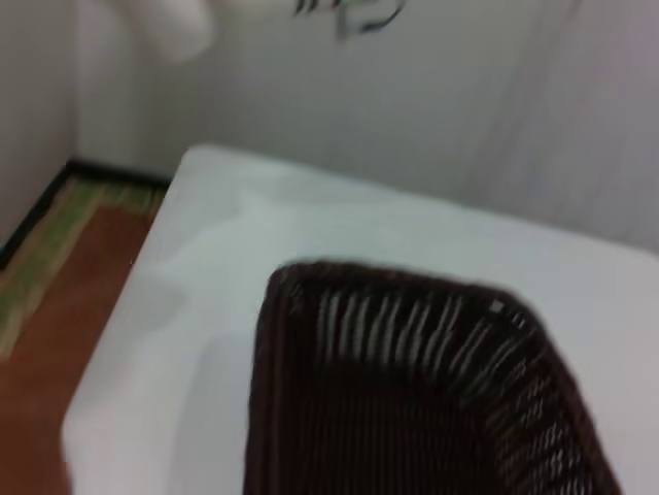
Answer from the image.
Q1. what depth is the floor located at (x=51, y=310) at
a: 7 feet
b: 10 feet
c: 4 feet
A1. c

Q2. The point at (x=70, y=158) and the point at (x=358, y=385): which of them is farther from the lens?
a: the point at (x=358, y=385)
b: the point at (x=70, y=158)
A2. b

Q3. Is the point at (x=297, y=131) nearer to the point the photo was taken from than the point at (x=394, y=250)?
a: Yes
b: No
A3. b

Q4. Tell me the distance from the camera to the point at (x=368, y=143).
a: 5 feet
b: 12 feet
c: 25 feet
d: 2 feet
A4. a

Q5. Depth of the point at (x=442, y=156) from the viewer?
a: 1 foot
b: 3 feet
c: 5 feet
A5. c

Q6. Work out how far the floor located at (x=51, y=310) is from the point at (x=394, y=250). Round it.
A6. 3 feet

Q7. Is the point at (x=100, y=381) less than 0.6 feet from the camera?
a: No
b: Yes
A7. a

